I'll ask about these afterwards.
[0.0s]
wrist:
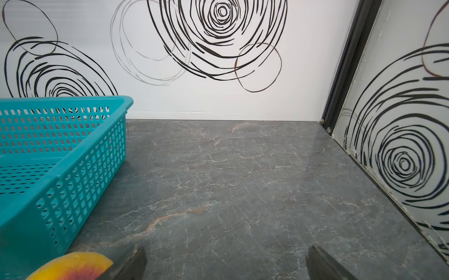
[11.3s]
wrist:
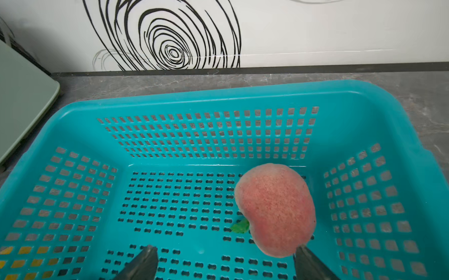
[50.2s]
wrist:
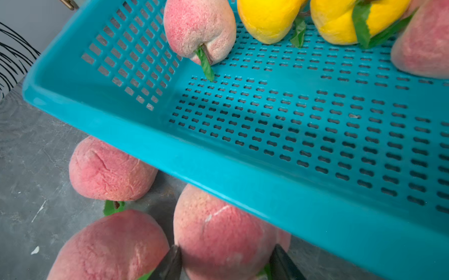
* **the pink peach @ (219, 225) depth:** 80 mm.
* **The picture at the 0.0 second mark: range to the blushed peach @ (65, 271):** 120 mm.
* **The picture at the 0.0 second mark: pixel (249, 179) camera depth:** 289 mm.
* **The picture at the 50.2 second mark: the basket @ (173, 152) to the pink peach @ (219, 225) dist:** 41 mm.
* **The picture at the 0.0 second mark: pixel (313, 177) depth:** 291 mm.
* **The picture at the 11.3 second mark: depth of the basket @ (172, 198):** 233 mm.
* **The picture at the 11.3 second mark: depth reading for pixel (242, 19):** 292 mm.
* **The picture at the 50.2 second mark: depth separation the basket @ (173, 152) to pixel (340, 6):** 76 mm.
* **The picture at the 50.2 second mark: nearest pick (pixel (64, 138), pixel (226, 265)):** Pixel (226, 265).
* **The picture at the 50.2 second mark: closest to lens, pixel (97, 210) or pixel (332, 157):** Pixel (332, 157).
